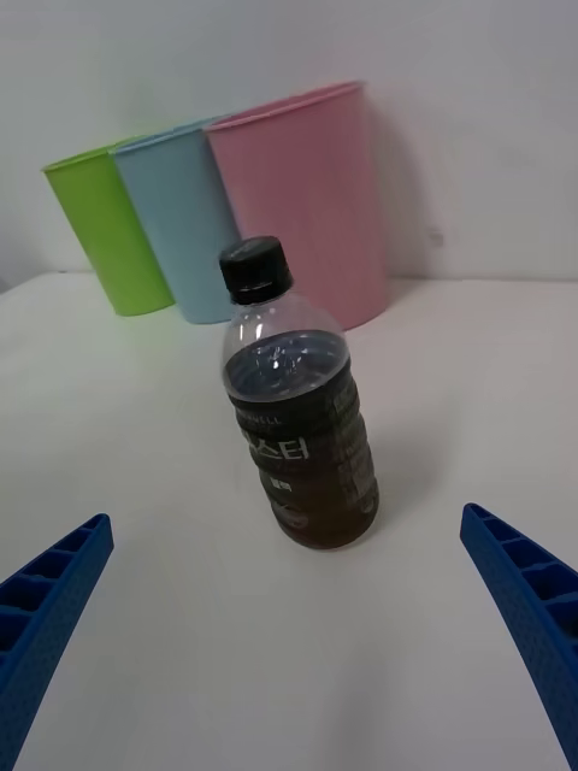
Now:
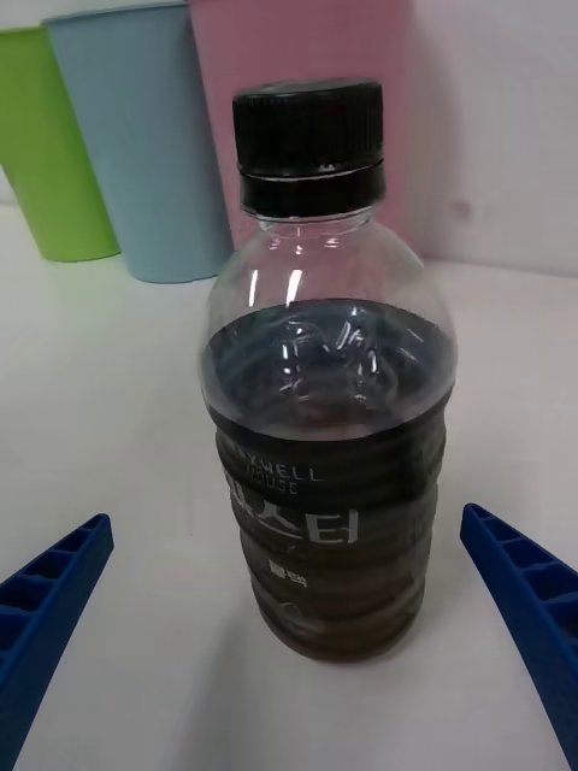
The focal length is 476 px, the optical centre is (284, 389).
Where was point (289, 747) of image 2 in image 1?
[294, 590]
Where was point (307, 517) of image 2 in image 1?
[279, 444]
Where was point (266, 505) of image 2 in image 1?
[260, 441]
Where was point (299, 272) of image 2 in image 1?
[260, 325]
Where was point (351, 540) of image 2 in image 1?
[305, 456]
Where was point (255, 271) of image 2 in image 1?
[241, 326]
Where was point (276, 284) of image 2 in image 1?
[251, 332]
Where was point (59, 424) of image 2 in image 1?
[144, 432]
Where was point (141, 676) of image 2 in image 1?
[209, 565]
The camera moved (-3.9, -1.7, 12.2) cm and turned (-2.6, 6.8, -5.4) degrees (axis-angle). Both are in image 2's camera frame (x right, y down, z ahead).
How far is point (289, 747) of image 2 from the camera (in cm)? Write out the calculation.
Match in image 1: (294, 590)
Lens distortion: too large to triangulate
Depth by eye ≈ 15.8 cm
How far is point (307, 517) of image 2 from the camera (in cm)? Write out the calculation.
Match in image 1: (279, 444)
Lens distortion: small
Without the rotation = (279, 444) rotated by (2.6, -6.8, 5.4) degrees = (218, 419)
Disparity in y = 419 - 517 = -98 px
Pixels from centre = 419 - 389 = 30 px
Depth = (focal length × move down - pixels from centre × move ahead) / disparity = (476 × (-1.7) - 30 × 12.2) / (-98) = (-809.2 - 366) / (-98) = -1175.2 / (-98) = 12.0 cm
